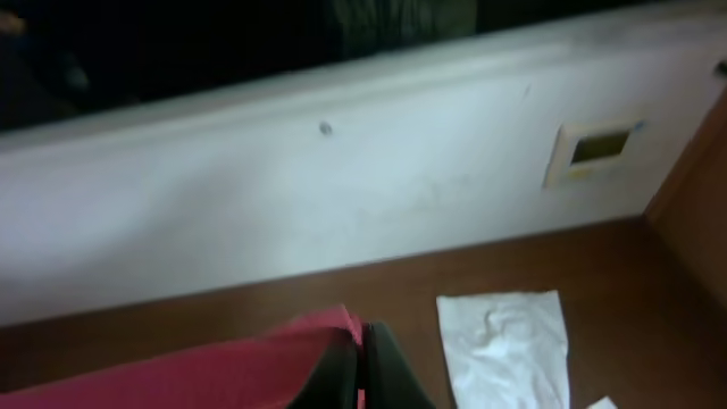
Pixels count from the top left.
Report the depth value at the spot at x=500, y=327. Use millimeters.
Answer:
About 614 millimeters from the camera.
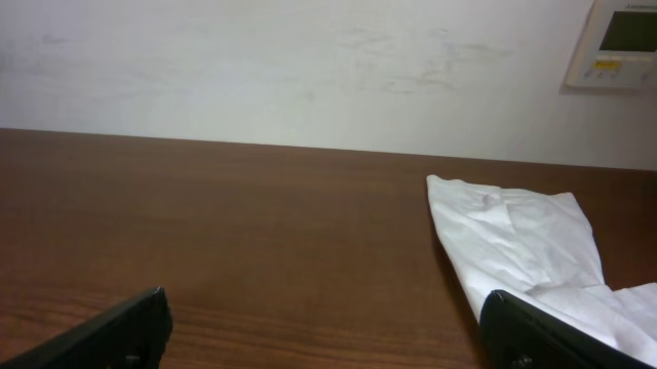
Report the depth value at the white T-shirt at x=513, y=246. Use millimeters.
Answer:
About 380 millimeters from the camera.
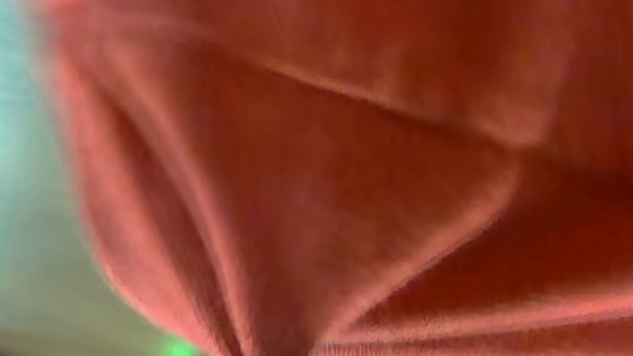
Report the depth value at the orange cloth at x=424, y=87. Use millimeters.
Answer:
About 118 millimeters from the camera.
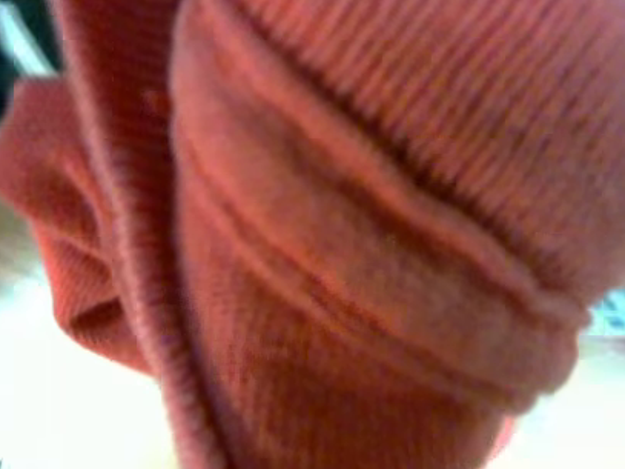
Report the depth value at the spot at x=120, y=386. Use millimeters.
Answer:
About 427 millimeters from the camera.
